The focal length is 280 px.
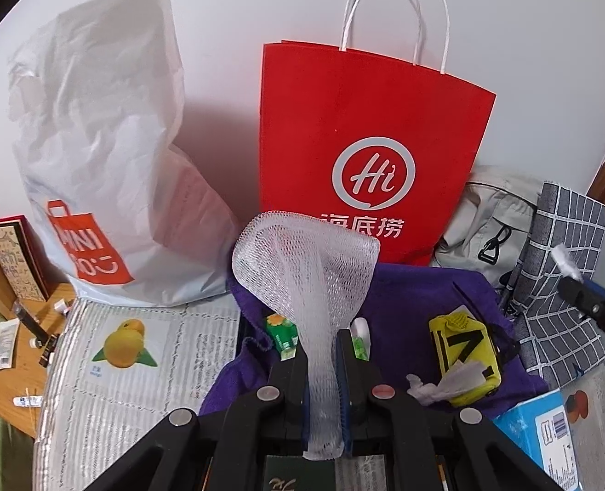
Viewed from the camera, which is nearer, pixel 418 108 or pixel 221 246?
pixel 418 108

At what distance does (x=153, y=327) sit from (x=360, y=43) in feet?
1.36

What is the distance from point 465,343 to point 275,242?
24.7 cm

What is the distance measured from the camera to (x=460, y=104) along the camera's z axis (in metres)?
0.21

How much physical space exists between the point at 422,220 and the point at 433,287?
0.349ft

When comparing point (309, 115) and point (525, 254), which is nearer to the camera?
point (309, 115)

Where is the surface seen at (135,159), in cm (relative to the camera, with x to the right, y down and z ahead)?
(-11.9, -6.3, 17.0)

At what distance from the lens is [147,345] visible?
271 mm

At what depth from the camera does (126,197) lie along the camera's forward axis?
18.0 cm

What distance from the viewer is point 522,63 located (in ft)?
0.85

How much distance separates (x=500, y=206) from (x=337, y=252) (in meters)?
0.30

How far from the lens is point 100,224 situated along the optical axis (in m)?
0.18

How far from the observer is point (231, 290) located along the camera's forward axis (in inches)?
12.12

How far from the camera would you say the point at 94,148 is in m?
0.15

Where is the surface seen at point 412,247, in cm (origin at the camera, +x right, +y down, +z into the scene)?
(13.7, 0.2, 33.7)

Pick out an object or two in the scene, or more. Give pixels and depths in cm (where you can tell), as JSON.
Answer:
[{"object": "purple cloth", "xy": [419, 300], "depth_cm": 34.8}, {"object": "yellow pouch", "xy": [465, 356]}, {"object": "red paper bag", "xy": [373, 140], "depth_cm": 24.4}, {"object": "white mesh net", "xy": [308, 278]}, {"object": "blue box", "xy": [539, 434], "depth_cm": 15.9}, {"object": "white plastic bag", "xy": [106, 131], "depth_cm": 15.0}]

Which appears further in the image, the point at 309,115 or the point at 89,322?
the point at 89,322

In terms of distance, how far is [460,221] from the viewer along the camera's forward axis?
348 mm
